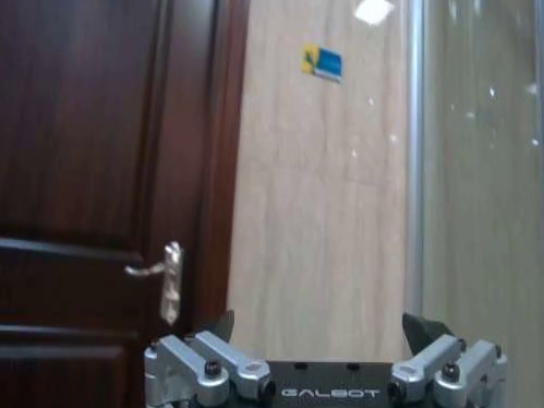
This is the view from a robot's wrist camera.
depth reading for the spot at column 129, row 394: 86.6 centimetres
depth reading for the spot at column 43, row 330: 83.6 centimetres
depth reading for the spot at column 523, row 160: 71.4 centimetres
